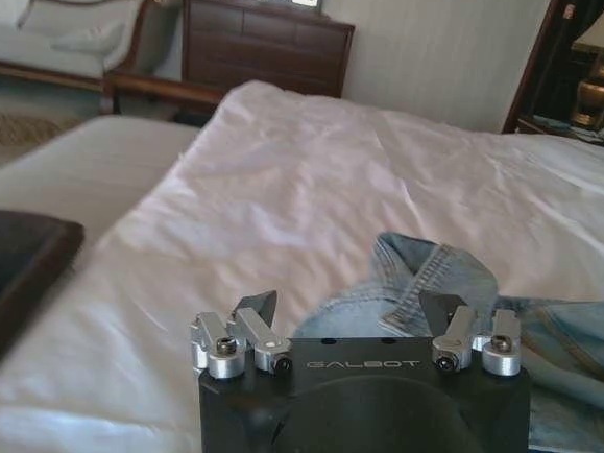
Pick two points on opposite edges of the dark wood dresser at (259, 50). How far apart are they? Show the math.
True size ~ 113.7 cm
Edges: (183, 35), (346, 67)
Size in pixels = sqrt((346 - 183)**2 + (67 - 35)**2) = 166 px
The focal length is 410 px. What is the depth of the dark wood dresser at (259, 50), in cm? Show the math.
Distance from the camera = focal length * true size / size in pixels = 410 * 113.7 / 166 = 280.8 cm
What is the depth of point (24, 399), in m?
0.280
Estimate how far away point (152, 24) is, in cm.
261.4
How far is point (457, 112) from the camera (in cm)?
364.4
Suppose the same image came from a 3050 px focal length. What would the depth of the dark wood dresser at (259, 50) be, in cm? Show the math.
Distance from the camera = focal length * true size / size in pixels = 3050 * 113.7 / 166 = 2089.1 cm
